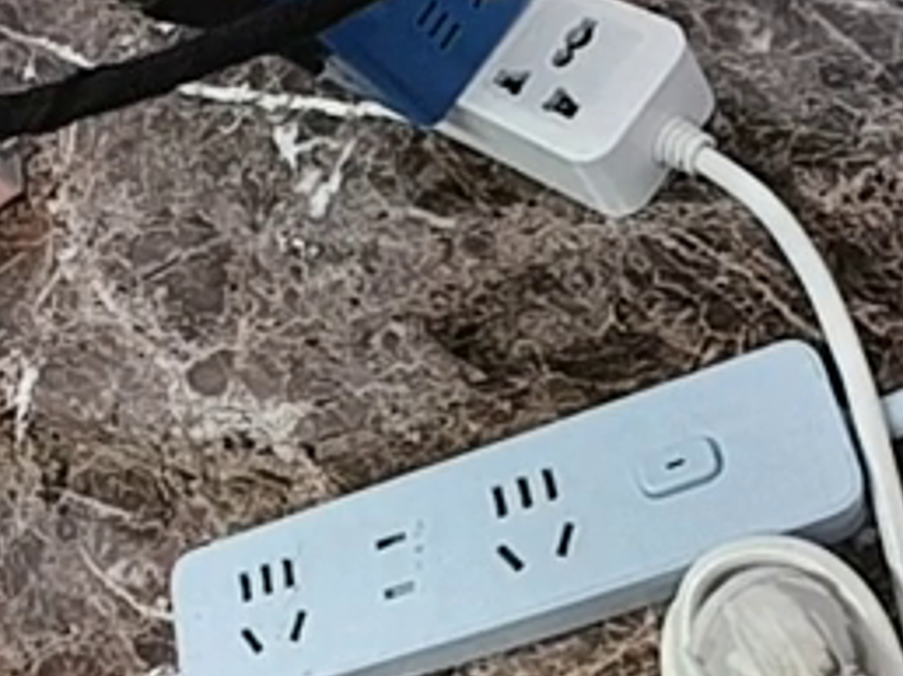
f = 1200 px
Prompt: Looking at the picture, what's the actual width of the adapter @ (561, 527)? Use a full sentence.
Response: The physical width of the adapter @ (561, 527) comes out to 0.047 m.

Prompt: the depth at the blue cube socket @ (414, 47)? Use a full sentence.
Response: Relative to the camera, the blue cube socket @ (414, 47) sits at a depth of 0.306 m.

